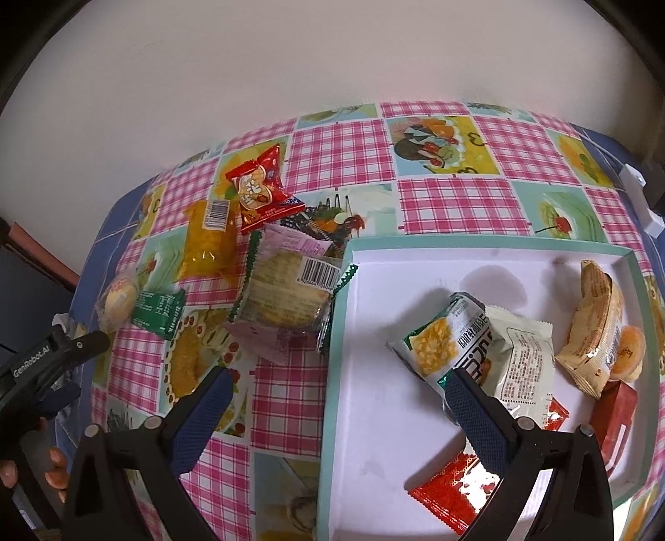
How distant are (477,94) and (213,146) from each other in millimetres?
444

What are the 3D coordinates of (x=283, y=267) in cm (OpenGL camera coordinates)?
(-3.4, 1.6, -16.1)

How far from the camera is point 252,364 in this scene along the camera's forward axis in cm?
19.5

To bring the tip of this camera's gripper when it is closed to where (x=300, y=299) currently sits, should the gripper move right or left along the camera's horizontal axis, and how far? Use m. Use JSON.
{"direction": "left", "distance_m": 0.023}

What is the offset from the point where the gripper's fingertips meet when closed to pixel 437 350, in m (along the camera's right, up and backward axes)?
(0.058, 0.003, -0.011)

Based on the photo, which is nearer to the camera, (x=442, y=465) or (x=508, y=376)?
(x=508, y=376)

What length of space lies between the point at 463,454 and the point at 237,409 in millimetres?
170

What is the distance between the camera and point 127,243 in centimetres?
34.0

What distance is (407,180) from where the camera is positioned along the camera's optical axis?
9.17 inches

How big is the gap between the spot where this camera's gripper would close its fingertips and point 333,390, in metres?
0.032

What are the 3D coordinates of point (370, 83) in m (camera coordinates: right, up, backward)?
(0.047, 0.297, -0.271)

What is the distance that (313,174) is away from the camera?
0.871ft

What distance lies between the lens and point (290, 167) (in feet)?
0.915

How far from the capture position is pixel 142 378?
0.217 metres

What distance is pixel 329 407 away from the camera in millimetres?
144

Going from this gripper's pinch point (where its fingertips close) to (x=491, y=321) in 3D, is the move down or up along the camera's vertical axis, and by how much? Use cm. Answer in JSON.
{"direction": "up", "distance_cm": 2.0}

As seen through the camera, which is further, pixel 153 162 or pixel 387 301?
pixel 153 162

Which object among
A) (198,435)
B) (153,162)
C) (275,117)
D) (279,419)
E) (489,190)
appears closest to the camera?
(198,435)

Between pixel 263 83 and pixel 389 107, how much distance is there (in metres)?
0.189

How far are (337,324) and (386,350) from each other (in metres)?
0.041

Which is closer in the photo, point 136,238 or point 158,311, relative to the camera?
point 158,311

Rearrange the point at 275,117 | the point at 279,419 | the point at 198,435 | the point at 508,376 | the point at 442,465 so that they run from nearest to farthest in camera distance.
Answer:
the point at 198,435, the point at 508,376, the point at 442,465, the point at 279,419, the point at 275,117

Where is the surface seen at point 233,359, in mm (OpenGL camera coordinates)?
(-88, -57, -201)

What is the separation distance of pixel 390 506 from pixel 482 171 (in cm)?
31.2

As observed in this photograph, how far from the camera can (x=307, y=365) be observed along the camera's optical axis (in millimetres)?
185

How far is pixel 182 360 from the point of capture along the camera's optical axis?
21.3 centimetres

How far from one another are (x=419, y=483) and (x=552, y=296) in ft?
0.571
